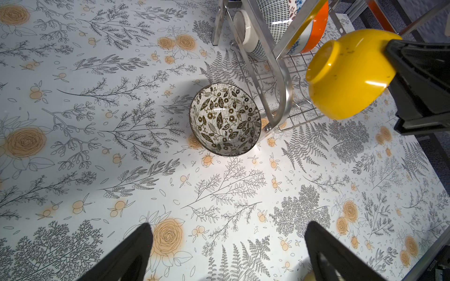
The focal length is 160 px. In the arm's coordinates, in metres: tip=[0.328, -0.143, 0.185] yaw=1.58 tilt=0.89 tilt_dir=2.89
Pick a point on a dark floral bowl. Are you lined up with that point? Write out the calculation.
Dark floral bowl: at (224, 113)
Going straight down, the gripper lands at: (194, 215)
Error right in the image: about 0.042 m
Error up in the image: about 0.167 m
Image right, in the arm's axes = (cos(yaw), sin(yaw)) = (cos(1.58), sin(1.58)) = (-0.009, 1.000)
Image up, in the arm's axes = (-sin(yaw), cos(yaw)) = (-1.000, -0.009)
Move = error right * image right + error up * image up = 0.042 * (-0.009, 1.000) + 0.167 * (-1.000, -0.009) = (-0.167, 0.040) m
New position = tip + move = (0.328, -0.143) + (-0.167, 0.040) = (0.161, -0.103) m
Length of the move = sqrt((-0.167)^2 + 0.040^2) = 0.172 m
Lined up (within 0.02 m)? 0.172 >= 0.02, so no
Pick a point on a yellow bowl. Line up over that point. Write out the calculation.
Yellow bowl: at (350, 72)
Going straight down, the gripper lands at: (194, 215)
Error right in the image: about 0.143 m
Error up in the image: about 0.144 m
Image right, in the arm's axes = (cos(yaw), sin(yaw)) = (cos(1.58), sin(1.58)) = (-0.009, 1.000)
Image up, in the arm's axes = (-sin(yaw), cos(yaw)) = (-1.000, -0.009)
Move = error right * image right + error up * image up = 0.143 * (-0.009, 1.000) + 0.144 * (-1.000, -0.009) = (-0.145, 0.142) m
New position = tip + move = (0.328, -0.143) + (-0.145, 0.142) = (0.183, -0.001) m
Length of the move = sqrt((-0.145)^2 + 0.142^2) = 0.203 m
Already lined up (within 0.02 m)? 0.203 >= 0.02, so no
